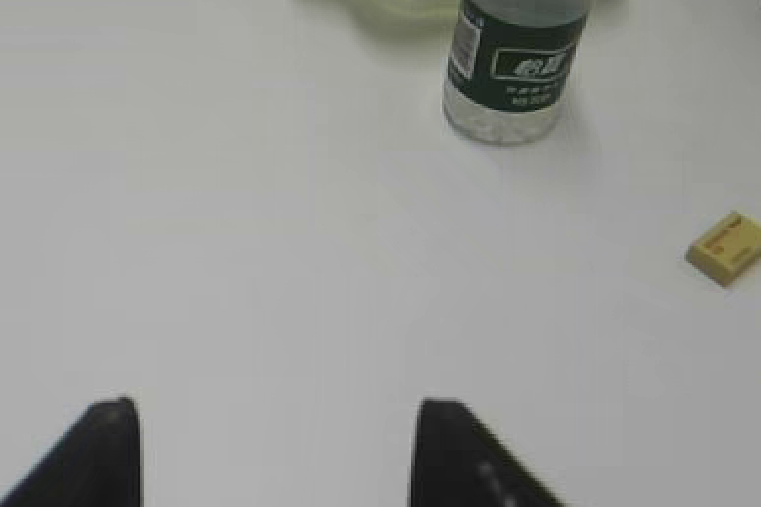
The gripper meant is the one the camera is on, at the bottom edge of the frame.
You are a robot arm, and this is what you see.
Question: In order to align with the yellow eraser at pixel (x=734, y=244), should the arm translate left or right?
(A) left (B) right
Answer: (B)

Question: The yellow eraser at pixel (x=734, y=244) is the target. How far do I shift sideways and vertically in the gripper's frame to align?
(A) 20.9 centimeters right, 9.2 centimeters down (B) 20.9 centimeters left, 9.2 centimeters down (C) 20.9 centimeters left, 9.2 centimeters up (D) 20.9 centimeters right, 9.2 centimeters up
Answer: (A)

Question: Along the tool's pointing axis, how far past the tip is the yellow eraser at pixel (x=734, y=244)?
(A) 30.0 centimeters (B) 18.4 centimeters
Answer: (A)

